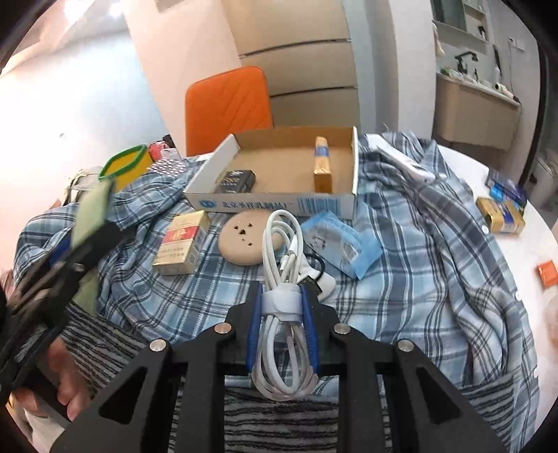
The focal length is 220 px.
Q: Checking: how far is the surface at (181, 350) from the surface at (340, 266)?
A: 167 mm.
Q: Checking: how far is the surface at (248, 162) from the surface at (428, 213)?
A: 307 mm.
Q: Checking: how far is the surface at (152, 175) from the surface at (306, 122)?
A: 837 mm.
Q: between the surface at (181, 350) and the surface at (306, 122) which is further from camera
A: The surface at (306, 122).
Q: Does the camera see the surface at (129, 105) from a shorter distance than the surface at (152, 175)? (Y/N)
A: N.
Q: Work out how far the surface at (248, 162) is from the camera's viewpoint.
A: 378 mm.
